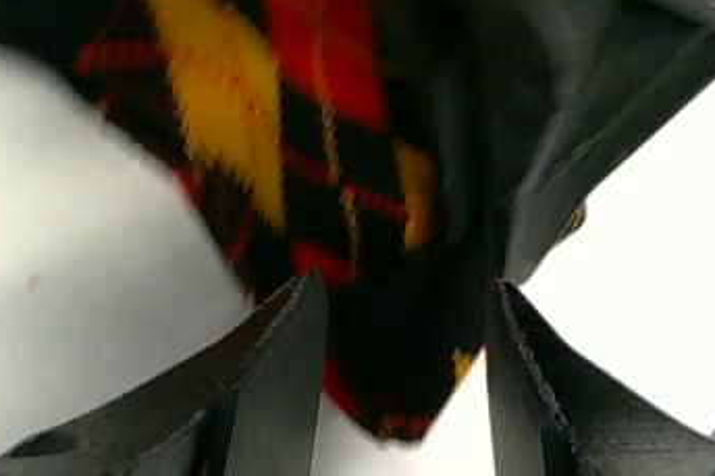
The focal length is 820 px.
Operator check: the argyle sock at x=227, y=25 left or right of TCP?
Left.
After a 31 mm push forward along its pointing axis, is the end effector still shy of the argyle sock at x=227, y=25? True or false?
True.
